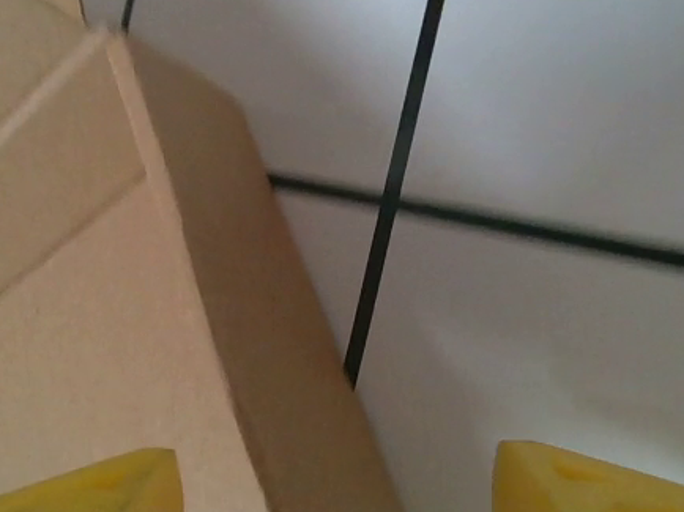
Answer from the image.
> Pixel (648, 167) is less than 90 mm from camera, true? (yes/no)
no
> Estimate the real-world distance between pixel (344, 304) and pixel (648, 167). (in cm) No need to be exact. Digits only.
7
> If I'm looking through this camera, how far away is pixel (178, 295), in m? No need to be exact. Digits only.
0.16
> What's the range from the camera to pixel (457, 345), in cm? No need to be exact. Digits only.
12
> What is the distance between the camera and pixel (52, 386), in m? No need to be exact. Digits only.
0.19
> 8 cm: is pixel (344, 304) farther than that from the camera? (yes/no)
yes
